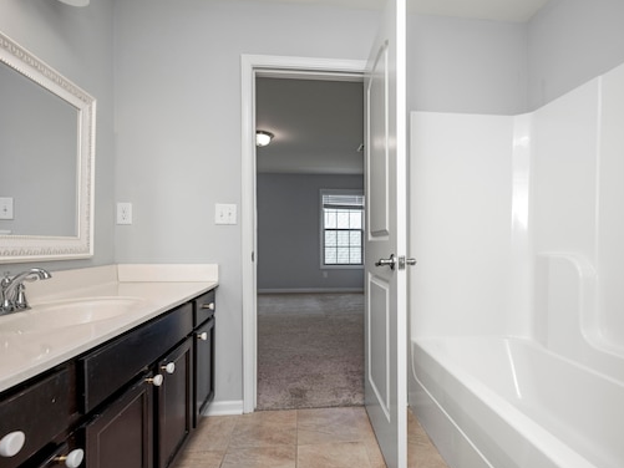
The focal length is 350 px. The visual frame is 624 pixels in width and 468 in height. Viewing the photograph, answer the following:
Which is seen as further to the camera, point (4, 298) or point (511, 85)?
point (511, 85)

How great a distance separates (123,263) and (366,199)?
4.57 ft

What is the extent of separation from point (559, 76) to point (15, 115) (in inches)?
98.9

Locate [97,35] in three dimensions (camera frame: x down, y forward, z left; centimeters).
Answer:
(-100, 190, 107)

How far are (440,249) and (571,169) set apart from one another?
755 millimetres

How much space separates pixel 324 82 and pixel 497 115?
1.57 metres

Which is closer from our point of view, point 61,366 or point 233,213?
point 61,366

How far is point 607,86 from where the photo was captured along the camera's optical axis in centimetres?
146

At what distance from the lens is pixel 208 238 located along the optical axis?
80.5 inches

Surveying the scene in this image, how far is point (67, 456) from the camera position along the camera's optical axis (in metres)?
0.78

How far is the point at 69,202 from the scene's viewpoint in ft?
5.44

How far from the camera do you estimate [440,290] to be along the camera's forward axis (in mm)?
1980

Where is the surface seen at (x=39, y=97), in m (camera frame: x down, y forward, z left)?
(-0.54, 1.49, 1.07)

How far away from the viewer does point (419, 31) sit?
212cm

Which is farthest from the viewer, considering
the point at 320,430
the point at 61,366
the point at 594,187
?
the point at 320,430

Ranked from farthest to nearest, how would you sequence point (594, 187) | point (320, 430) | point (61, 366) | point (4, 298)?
point (320, 430)
point (594, 187)
point (4, 298)
point (61, 366)

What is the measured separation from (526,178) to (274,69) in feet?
5.20

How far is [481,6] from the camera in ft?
6.62

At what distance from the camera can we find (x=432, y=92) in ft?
6.95

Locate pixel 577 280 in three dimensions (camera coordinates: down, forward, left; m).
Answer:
(0.22, 1.57, -1.27)

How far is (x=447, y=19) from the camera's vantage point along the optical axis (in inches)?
83.8

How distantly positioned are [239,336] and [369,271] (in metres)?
0.83
